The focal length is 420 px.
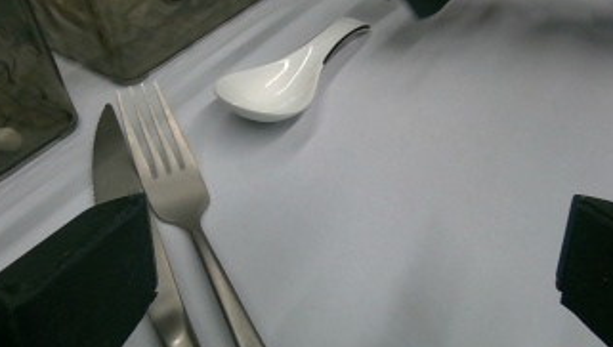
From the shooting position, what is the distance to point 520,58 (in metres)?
0.264

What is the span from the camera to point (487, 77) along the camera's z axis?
248mm

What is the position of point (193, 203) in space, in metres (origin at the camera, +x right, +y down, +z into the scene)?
(-0.046, 0.012, 0.172)

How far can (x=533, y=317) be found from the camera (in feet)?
0.488

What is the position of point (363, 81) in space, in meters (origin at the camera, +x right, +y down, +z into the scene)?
(0.033, -0.053, 0.237)

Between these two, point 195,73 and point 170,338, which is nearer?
point 170,338

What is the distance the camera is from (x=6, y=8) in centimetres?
15.2

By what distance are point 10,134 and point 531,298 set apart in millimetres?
216

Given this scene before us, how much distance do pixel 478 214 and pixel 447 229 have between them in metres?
0.018

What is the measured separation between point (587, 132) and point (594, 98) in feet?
0.116

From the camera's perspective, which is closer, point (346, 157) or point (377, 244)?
point (377, 244)

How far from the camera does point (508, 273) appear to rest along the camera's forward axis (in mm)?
160

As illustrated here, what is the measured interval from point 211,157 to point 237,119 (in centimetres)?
2.8

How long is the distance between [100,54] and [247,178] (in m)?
0.102

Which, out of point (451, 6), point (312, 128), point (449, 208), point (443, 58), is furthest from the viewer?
point (451, 6)

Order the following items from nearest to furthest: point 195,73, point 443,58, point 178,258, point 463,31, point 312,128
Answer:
point 178,258 → point 312,128 → point 195,73 → point 443,58 → point 463,31

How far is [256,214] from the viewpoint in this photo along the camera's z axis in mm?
172

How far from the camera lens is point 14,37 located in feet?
0.518

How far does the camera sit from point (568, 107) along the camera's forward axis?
0.765 feet

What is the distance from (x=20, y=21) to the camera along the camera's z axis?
158 mm

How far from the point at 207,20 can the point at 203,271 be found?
0.159 meters

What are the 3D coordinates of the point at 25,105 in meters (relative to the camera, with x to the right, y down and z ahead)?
(-0.115, -0.028, 0.173)

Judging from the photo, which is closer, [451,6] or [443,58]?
[443,58]
